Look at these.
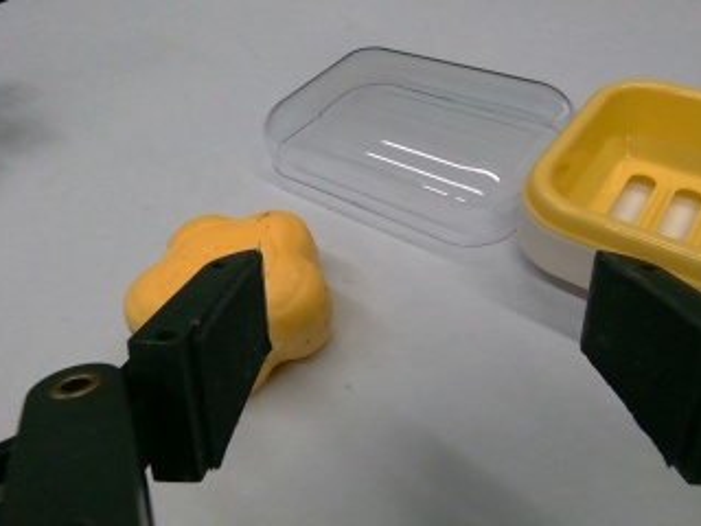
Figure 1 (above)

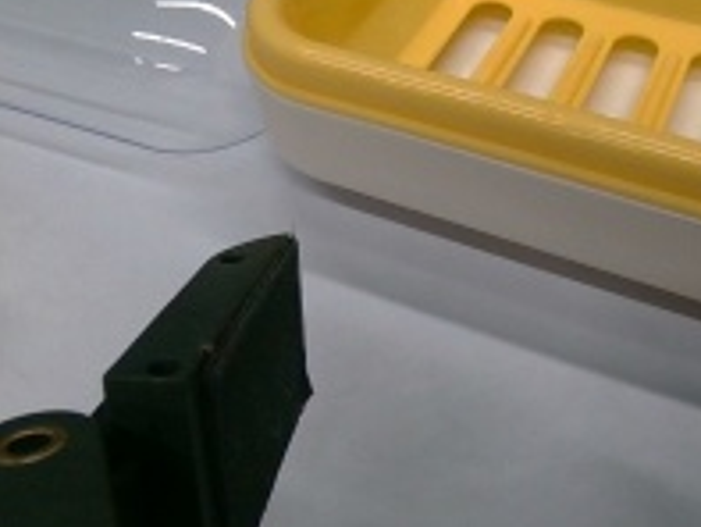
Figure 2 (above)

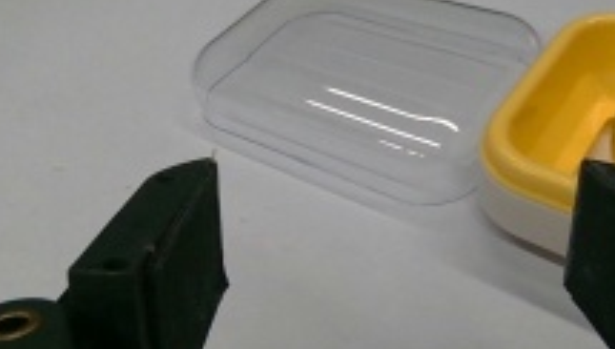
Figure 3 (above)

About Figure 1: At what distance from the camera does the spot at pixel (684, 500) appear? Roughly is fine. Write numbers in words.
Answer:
One hundred seventeen millimetres
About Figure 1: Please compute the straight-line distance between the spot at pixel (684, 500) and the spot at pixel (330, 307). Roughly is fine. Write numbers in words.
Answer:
One hundred ten millimetres
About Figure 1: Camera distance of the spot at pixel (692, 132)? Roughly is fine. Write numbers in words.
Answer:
One hundred seventy-five millimetres
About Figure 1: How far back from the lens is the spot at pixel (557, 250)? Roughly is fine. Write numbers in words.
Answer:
One hundred forty-nine millimetres
